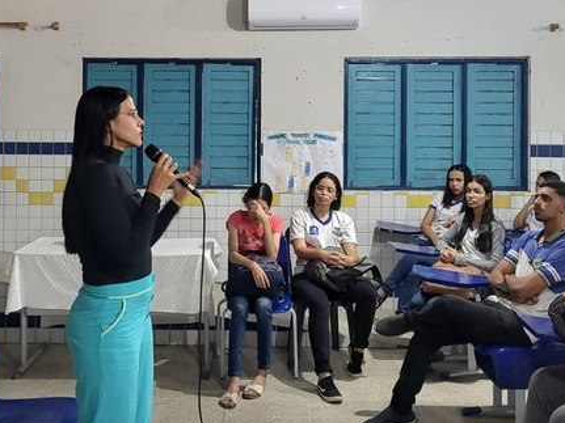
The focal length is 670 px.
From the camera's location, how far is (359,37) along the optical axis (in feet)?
18.3

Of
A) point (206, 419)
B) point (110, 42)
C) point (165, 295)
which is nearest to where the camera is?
point (206, 419)

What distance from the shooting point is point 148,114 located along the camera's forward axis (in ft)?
18.4

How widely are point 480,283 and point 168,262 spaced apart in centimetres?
185

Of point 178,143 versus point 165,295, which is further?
point 178,143

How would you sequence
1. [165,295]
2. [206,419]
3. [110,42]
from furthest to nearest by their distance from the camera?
[110,42], [165,295], [206,419]

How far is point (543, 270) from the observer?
317 centimetres

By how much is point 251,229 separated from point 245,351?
3.16 ft

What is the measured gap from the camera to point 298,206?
18.5 feet

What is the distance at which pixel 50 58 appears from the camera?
217 inches

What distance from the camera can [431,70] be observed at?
565 centimetres

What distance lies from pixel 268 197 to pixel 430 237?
152cm

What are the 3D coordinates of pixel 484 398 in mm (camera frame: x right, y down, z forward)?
(1129, 1050, 3861)

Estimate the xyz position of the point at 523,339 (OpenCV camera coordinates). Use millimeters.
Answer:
(1073, 571, 3072)

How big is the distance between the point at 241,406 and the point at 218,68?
9.74 feet

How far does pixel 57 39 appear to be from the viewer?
5517 mm

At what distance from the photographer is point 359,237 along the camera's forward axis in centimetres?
573

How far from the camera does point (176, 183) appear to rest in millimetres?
2095

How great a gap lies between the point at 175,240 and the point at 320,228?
46.7 inches

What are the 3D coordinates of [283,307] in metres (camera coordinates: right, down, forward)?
(0.01, 0.59, 4.16)

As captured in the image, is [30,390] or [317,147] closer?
[30,390]

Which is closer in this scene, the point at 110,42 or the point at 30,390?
the point at 30,390

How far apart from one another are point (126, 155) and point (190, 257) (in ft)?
5.54
